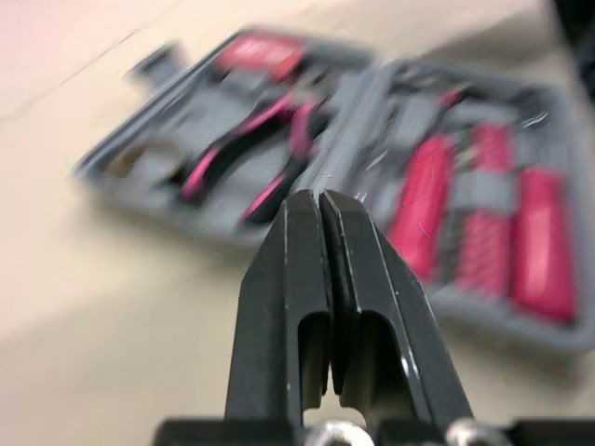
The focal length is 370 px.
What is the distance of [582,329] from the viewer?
13.8 cm

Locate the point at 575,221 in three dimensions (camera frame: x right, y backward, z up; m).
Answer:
(0.140, -0.180, 0.001)

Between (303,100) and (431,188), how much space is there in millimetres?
107

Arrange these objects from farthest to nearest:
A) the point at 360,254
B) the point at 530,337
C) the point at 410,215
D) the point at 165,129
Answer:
the point at 165,129 → the point at 410,215 → the point at 530,337 → the point at 360,254

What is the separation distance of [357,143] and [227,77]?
4.62 inches

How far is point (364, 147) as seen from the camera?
0.726 feet

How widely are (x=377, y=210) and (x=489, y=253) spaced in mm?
55

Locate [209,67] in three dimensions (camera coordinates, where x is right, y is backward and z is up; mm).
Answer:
(-66, -275, 118)

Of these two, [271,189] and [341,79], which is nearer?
[271,189]

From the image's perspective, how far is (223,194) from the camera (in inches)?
7.76

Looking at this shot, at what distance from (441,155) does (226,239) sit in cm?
13.4

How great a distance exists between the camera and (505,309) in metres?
0.143

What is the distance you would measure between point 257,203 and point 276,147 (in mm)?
54

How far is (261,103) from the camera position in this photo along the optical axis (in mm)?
244

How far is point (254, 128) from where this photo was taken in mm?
223

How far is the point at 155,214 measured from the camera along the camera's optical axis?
0.182 m

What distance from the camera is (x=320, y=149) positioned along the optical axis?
21.8 centimetres

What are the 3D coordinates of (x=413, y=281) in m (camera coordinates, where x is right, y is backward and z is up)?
(0.021, -0.065, -0.010)

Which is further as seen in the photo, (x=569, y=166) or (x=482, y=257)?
(x=569, y=166)

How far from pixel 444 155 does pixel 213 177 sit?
0.439 feet

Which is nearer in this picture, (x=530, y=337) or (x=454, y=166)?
(x=530, y=337)

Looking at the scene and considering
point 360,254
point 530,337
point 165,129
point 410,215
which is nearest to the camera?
point 360,254

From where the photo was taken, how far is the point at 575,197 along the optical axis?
19.1 cm
